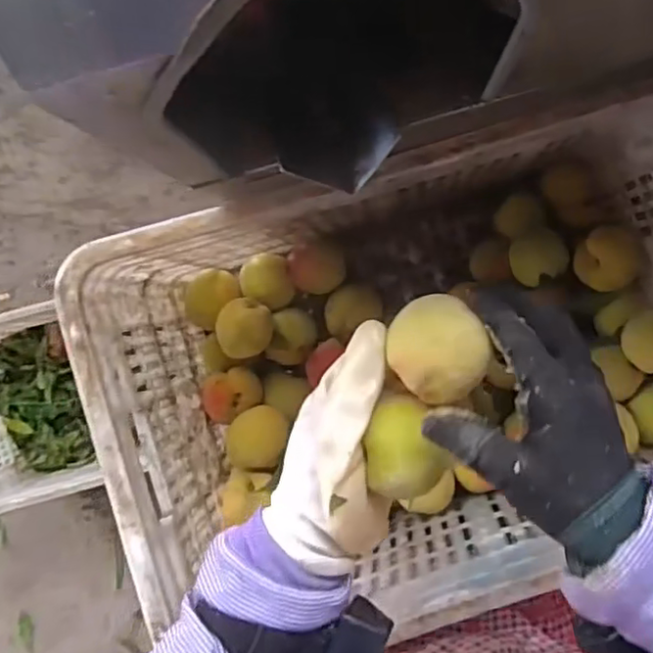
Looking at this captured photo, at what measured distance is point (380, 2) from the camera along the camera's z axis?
36.8cm

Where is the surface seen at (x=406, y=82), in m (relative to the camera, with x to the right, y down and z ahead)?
(0.055, -0.164, 0.393)

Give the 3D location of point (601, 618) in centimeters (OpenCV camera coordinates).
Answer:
(14.0, 14.6, 31.1)

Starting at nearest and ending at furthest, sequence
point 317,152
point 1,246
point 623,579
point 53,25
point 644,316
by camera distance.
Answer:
point 53,25 < point 623,579 < point 317,152 < point 644,316 < point 1,246

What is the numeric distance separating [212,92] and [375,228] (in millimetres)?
370

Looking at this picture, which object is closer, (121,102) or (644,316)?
(121,102)

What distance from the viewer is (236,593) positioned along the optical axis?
36.1cm

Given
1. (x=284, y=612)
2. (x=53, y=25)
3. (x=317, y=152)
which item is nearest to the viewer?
(x=53, y=25)

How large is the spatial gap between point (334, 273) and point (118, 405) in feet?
0.94

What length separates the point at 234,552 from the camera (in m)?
0.38

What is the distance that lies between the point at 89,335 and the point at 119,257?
6.4cm

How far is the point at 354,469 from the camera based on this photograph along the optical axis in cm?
36.1

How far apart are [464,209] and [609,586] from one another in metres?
0.55

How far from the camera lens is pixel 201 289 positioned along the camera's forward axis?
71.1 centimetres

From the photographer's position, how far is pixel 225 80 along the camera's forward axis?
38.7 cm

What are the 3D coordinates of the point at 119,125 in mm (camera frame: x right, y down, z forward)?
(-85, -86, 268)

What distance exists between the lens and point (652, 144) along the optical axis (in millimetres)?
525

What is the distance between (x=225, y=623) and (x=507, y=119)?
382mm

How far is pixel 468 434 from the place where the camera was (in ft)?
1.06

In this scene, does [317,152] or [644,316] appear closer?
[317,152]

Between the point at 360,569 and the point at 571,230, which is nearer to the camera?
the point at 360,569

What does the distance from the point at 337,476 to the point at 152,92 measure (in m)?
0.22

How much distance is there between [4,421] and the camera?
1.53 metres
